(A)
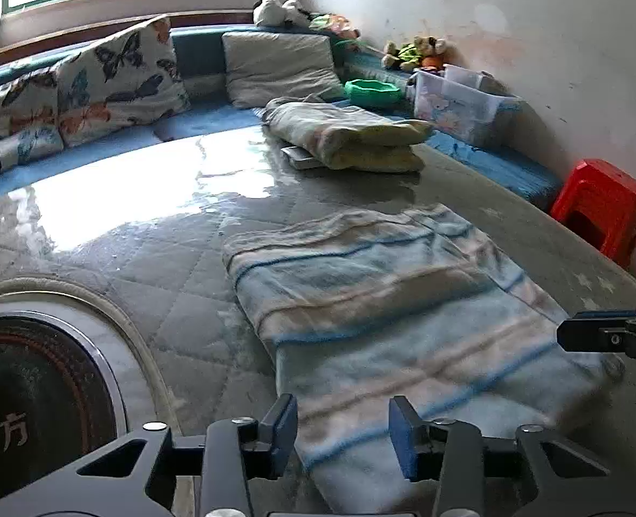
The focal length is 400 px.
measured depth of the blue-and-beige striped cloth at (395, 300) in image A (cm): 25.1
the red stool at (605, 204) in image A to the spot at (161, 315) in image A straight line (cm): 140.2
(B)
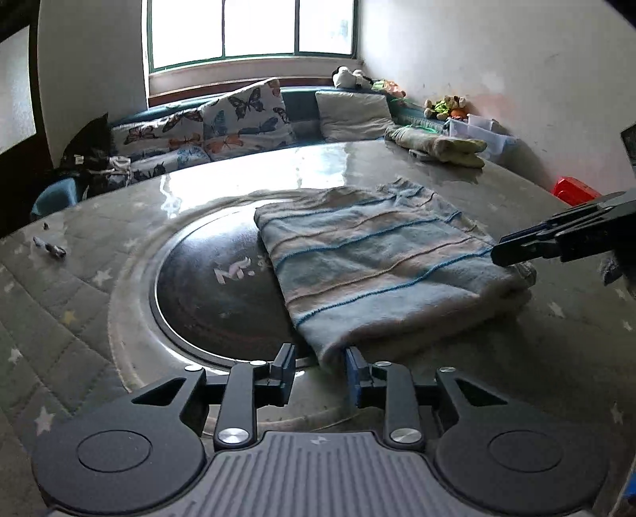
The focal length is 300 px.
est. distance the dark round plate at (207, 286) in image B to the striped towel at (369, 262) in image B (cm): 13.7
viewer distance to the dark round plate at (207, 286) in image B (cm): 24.1
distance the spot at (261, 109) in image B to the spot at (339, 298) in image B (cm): 185.3
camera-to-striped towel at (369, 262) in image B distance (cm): 23.4
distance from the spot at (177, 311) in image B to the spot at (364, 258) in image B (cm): 15.8
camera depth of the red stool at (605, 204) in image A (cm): 111.6
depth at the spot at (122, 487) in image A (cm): 6.2
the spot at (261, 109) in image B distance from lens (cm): 165.0
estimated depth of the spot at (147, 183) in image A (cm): 39.9
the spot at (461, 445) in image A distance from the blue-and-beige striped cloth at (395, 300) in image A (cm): 17.0
